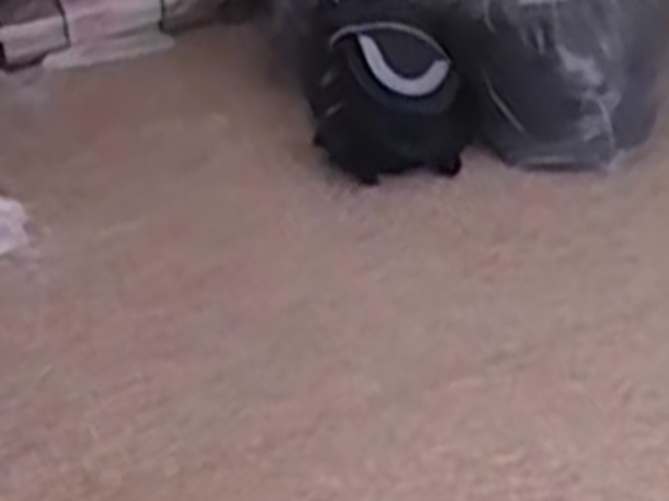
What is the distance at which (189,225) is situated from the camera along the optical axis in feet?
4.797

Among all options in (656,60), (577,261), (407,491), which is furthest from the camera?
(656,60)

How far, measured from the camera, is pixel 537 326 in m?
1.387

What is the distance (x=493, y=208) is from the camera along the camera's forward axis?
1.562 meters

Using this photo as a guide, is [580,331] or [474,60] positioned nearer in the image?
[580,331]

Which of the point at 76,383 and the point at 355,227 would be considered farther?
the point at 355,227

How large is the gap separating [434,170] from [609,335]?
339 millimetres

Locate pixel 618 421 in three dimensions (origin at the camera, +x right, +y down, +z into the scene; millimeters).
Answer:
(282, 170, 1285)

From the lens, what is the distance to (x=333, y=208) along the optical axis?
1.545m

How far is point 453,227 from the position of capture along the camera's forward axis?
1533 millimetres

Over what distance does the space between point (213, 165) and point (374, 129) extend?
204 millimetres

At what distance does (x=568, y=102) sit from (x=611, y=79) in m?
0.079

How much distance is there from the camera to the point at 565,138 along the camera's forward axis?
62.97 inches

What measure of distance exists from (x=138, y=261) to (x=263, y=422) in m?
0.266

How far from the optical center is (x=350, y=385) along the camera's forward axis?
1309 mm

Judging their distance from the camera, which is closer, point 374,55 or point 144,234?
point 144,234

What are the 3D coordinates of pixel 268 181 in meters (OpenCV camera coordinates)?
(-0.082, -0.086, 1.577)

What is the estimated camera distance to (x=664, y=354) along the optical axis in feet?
4.451

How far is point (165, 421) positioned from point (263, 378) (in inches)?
4.62

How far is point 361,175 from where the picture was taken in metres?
1.579

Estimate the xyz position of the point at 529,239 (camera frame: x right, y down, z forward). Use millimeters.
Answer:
(229, -13, 1521)

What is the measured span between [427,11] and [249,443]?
0.644 meters

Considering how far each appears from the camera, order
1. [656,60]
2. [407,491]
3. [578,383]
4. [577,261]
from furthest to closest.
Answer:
[656,60], [577,261], [578,383], [407,491]
